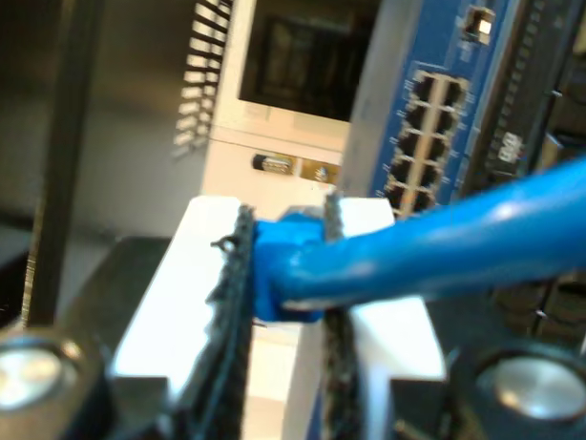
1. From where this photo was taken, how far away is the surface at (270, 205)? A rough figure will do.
118 in
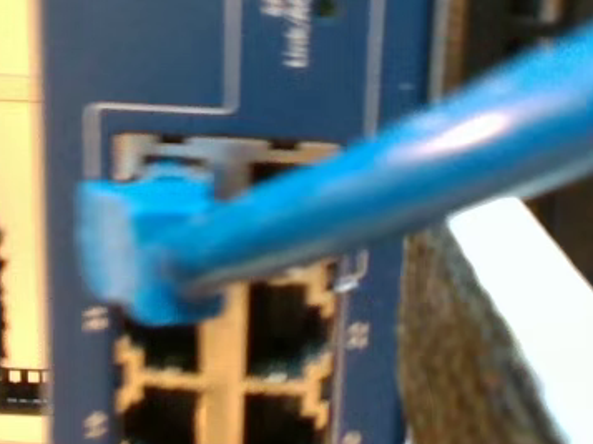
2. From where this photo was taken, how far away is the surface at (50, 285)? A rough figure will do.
5 in
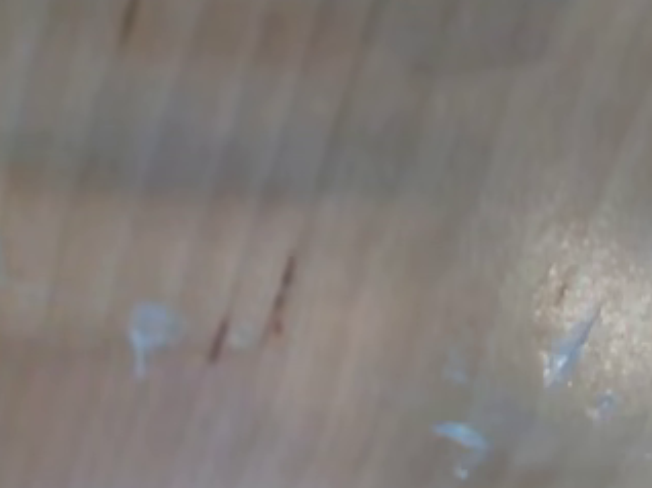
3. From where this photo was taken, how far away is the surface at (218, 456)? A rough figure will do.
5 in
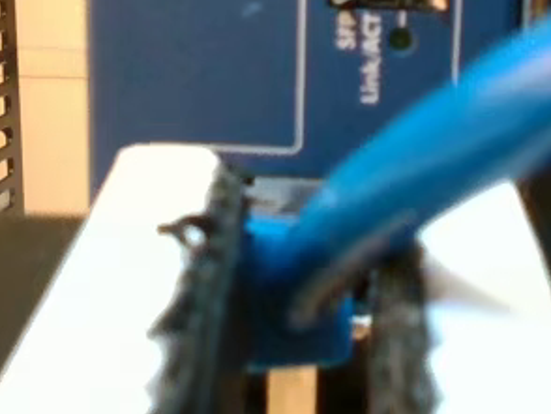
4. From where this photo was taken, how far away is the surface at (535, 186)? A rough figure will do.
4 in
